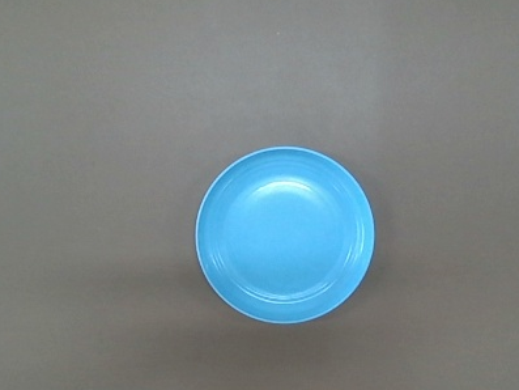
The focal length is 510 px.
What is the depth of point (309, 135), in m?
0.568
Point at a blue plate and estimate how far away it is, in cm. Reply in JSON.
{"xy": [284, 223], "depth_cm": 57.5}
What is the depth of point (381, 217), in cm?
58.1
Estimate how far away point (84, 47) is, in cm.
55.3
